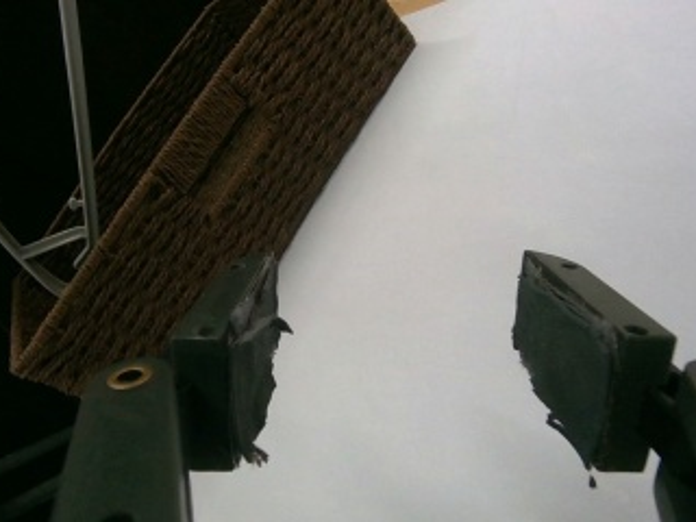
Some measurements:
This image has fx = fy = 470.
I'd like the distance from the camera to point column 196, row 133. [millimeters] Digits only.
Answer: 319
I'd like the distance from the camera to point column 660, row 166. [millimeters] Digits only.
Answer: 205
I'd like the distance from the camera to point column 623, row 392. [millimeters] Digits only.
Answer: 72
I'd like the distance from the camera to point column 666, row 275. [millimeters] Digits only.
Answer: 181
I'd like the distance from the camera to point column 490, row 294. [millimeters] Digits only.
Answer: 233
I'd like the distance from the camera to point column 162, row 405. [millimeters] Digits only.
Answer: 64
